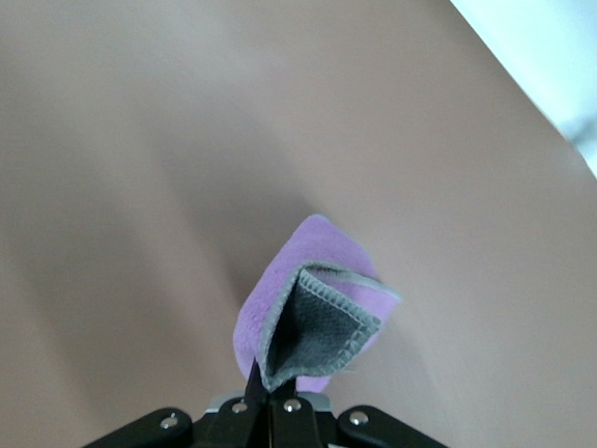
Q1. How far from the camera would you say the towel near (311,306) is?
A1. approx. 14.7 cm

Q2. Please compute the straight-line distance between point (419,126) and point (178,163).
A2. approx. 24.7 cm

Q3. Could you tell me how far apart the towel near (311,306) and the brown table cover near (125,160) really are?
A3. approx. 34.6 cm

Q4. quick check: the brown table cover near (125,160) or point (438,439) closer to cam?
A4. point (438,439)

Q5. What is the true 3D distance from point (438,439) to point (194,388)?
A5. approx. 22.9 cm

